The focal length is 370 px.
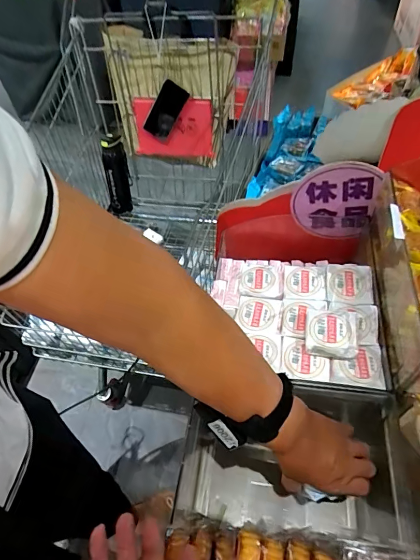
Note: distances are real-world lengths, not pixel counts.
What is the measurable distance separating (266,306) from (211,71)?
0.71m

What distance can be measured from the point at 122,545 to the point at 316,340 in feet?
1.01

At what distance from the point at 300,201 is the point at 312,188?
33 mm

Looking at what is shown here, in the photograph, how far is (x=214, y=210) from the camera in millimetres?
1206

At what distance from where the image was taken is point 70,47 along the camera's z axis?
1.05m

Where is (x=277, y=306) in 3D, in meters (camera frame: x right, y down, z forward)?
(0.099, 0.039, 0.548)

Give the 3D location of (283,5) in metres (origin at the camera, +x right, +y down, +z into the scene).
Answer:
(0.344, -1.289, 1.768)

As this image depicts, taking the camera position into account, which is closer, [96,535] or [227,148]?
[96,535]

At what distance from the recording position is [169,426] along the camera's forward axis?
4.003 feet

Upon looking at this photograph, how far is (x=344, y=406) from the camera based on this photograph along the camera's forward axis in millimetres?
540

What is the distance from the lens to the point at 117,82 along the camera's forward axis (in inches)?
41.62

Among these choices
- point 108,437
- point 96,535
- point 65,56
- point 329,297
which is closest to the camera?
point 96,535

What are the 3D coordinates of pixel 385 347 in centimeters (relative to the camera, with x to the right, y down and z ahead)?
(23.3, 9.0, 49.7)

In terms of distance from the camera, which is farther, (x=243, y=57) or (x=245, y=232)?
(x=243, y=57)

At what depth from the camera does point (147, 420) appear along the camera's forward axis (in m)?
1.23

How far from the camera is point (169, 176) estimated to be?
3.887 feet

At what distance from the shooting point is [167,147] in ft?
3.72

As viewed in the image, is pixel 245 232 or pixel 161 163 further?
pixel 161 163

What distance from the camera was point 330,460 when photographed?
1.351 ft

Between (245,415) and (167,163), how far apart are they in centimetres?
95.4

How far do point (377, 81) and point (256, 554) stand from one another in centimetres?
105.6

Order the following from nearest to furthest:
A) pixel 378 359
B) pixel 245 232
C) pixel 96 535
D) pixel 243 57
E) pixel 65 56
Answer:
pixel 96 535 → pixel 378 359 → pixel 245 232 → pixel 65 56 → pixel 243 57

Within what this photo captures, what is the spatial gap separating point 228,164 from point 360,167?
2.115ft
